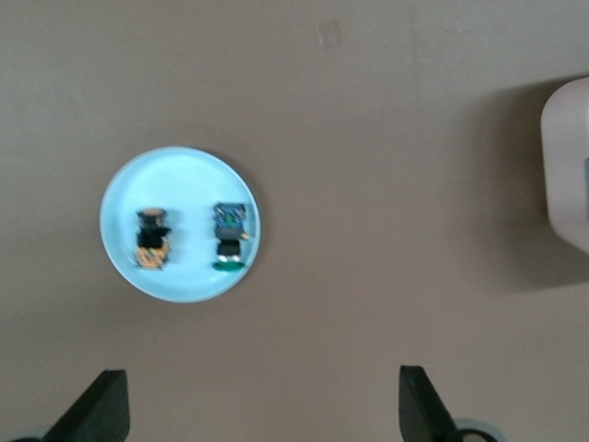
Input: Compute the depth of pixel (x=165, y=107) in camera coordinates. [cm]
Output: The z-distance from the camera to pixel (x=165, y=107) is 52.2 cm.
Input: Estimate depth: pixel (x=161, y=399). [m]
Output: Along the camera's viewing axis, pixel (x=161, y=399) is 0.604 m out.
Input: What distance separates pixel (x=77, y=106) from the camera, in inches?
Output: Measured from the camera, pixel (x=77, y=106) is 20.5 in away.
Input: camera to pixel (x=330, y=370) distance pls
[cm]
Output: Pixel (x=330, y=370) sits 59.9 cm from the camera.
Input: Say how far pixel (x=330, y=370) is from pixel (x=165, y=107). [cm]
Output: The estimated distance from pixel (x=165, y=107) to pixel (x=330, y=370) is 38.5 cm.
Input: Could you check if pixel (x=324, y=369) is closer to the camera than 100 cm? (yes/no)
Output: yes
